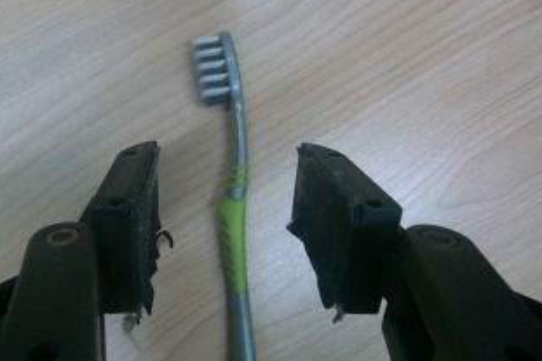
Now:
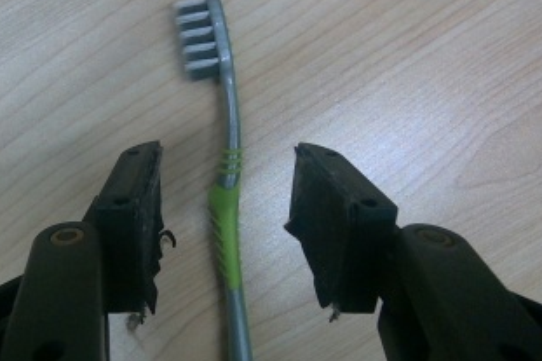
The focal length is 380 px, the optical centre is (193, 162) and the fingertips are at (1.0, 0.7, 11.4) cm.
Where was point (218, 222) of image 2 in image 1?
[227, 230]
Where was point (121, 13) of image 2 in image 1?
[146, 47]
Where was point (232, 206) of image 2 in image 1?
[240, 216]
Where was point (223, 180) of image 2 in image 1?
[232, 193]
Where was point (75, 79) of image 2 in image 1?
[104, 102]
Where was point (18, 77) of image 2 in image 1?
[54, 99]
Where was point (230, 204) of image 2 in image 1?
[238, 214]
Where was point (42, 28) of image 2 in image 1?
[78, 58]
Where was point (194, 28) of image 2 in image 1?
[209, 61]
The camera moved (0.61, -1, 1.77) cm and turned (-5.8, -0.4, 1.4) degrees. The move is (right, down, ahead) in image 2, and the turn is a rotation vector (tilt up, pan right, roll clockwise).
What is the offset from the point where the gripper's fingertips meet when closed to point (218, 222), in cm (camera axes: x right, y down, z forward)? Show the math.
Match in image 1: (227, 230)
Lens distortion: small
With the camera's turn undone = (227, 230) rotated by (5.8, 0.4, -1.4) degrees = (230, 190)
Shift in y = 190 − 222 = -32 px
Pixels from centre = 190 − 162 = 28 px
Depth = (focal length × move down − pixels from centre × move ahead) / shift = (380 × (-1) − 28 × 1.77) / (-32) = (-380 − 49.56) / (-32) = -429.56 / (-32) = 13.4 cm
Right of the camera = (x − centre x) × depth / focal length = (218 − 193) × 13.4 / 380 = 0.9 cm
Down from the camera = (y − centre y) × depth / focal length = (222 − 162) × 13.4 / 380 = 2.1 cm
From the fingertips = (right, down, depth) − fingertips = (0.9, 2.1, 13.4) − (1.0, 0.7, 11.4) = (-0.1, 1.4, 2.0) cm
Between the fingers? no
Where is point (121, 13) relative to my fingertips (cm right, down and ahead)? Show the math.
Match in image 1: (146, 47)
Lens distortion: small
With the camera's turn undone = (146, 47) rotated by (5.8, 0.4, -1.4) degrees = (144, 5)
Shift in x = 144 − 121 = 23 px
Pixels from centre = 144 − 193 = -49 px
Depth = (focal length × move right − pixels from centre × move ahead) / shift = (380 × 0.61 − (-49) × 1.77) / 23 = (231.8 − (-86.73)) / 23 = 318.53 / 23 = 13.8 cm
Right of the camera = (x − centre x) × depth / focal length = (121 − 193) × 13.8 / 380 = -2.6 cm
Down from the camera = (y − centre y) × depth / focal length = (13 − 162) × 13.8 / 380 = -5.4 cm
From the fingertips = (right, down, depth) − fingertips = (-2.6, -5.4, 13.8) − (1.0, 0.7, 11.4) = (-3.6, -6.1, 2.4) cm
Between the fingers? no
